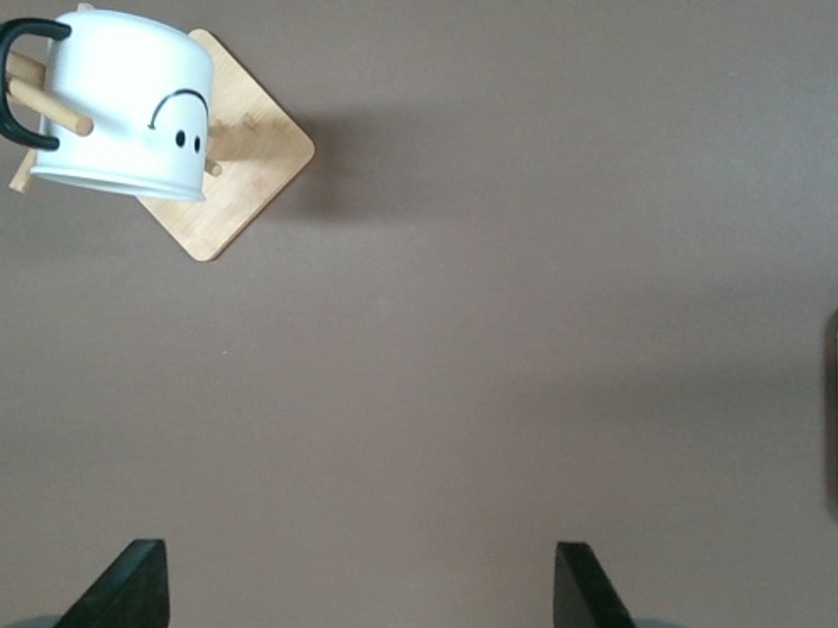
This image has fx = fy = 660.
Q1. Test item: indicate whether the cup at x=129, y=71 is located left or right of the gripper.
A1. Hmm, left.

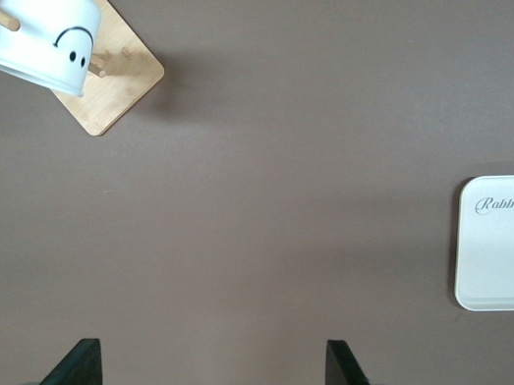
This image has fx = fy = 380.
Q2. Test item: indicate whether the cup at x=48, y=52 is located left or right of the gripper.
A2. Hmm, left.

